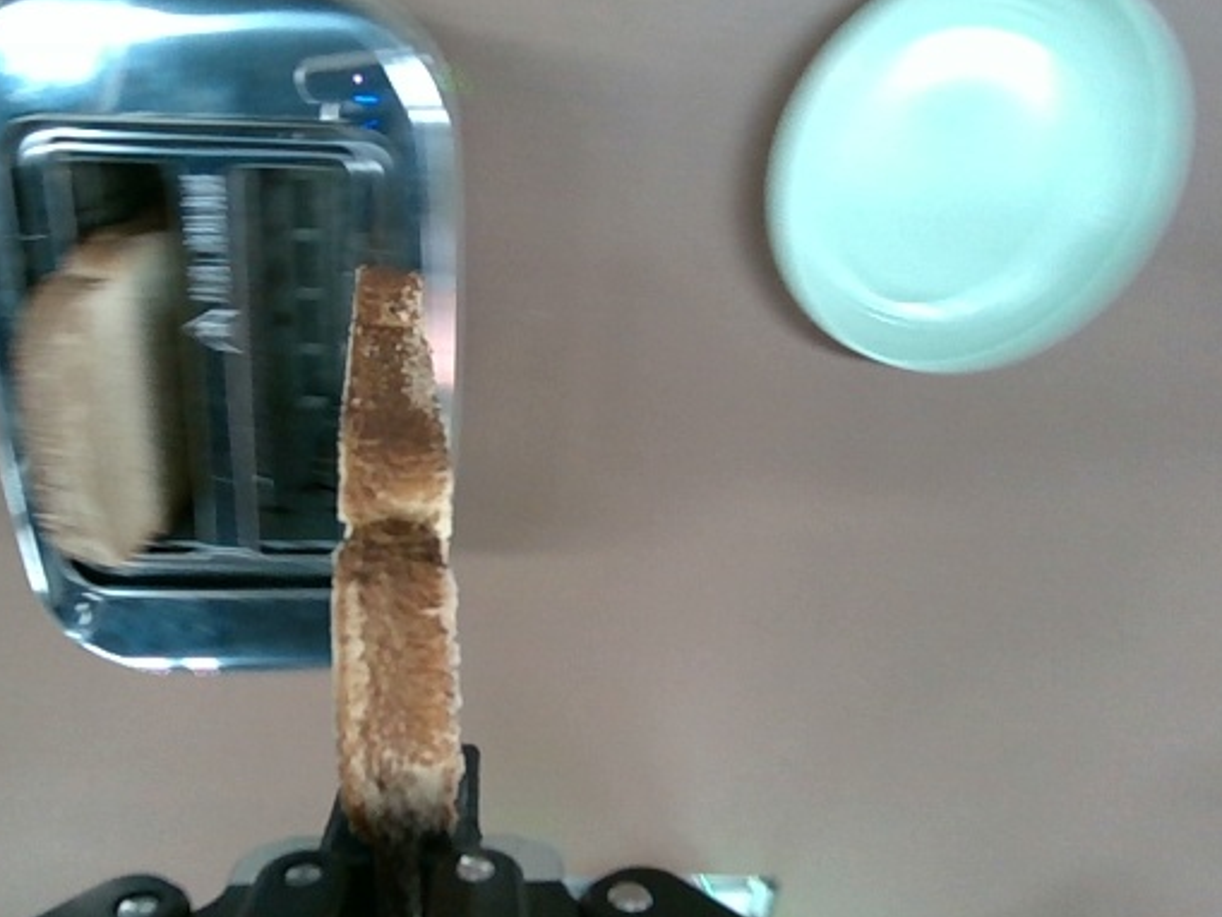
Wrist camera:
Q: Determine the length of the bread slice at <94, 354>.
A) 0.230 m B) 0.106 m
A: B)
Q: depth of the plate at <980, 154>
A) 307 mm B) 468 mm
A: B)
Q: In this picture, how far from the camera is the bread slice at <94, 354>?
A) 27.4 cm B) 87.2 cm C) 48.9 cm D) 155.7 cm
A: A)
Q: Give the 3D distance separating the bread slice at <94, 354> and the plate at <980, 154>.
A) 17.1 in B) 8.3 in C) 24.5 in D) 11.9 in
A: A)
